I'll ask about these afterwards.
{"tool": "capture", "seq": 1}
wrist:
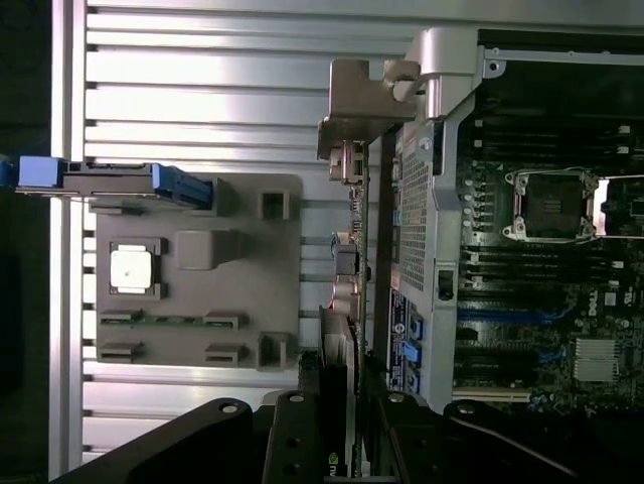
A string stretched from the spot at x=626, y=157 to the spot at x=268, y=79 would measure 15.1 inches.
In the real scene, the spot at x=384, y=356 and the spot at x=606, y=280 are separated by 9.6 inches, point to point.
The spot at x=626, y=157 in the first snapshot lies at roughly 16.0 inches from the camera.
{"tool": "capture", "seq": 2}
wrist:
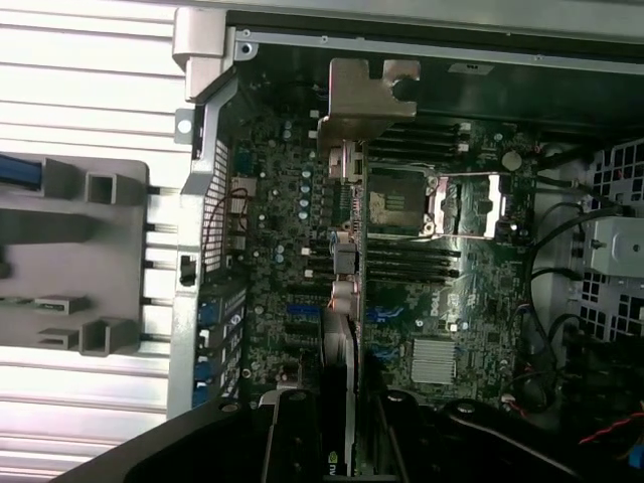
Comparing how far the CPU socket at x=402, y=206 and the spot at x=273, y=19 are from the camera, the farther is the CPU socket at x=402, y=206.
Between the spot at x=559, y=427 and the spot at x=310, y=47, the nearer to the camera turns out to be the spot at x=310, y=47.
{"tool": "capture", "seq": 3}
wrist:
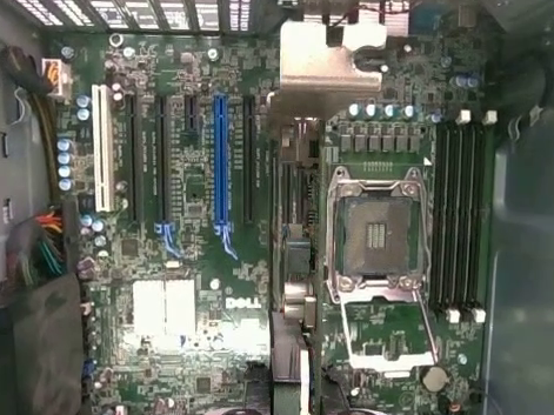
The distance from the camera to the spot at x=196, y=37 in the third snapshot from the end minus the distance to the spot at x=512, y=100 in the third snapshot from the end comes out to 2.6 inches.
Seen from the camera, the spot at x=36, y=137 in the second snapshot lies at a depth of 16.7 inches.
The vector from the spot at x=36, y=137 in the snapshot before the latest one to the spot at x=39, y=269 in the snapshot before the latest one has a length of 5.6 inches.
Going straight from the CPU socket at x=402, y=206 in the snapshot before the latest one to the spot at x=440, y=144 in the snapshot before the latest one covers 2.8 inches.
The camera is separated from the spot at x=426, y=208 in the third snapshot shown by 13.9 inches.
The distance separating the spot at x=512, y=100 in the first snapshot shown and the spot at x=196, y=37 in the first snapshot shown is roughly 12.9 inches.
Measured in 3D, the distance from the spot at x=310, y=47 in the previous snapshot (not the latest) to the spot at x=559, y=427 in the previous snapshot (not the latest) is 16.4 inches.
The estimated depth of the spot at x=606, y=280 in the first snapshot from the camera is 16.0 inches.
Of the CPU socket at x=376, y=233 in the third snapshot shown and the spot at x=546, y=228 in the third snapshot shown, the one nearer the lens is the spot at x=546, y=228 in the third snapshot shown.
